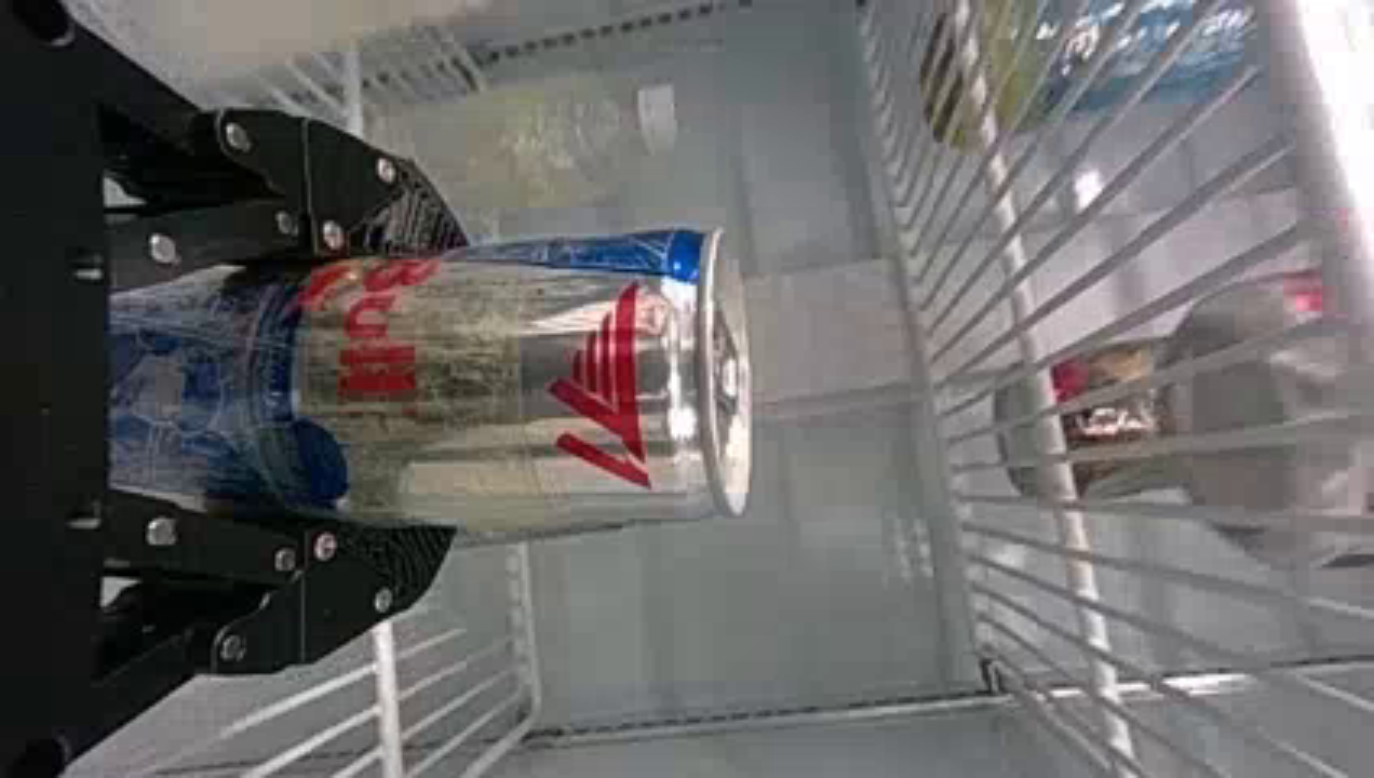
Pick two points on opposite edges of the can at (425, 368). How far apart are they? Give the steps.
Actual span ≈ 5.1 cm
Edges: (416, 258), (440, 523)
Span in pixels = √((440 - 416)² + (523 - 258)²) = 266 px
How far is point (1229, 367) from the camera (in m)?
0.158
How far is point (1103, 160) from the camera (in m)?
0.464
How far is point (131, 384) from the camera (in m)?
0.134
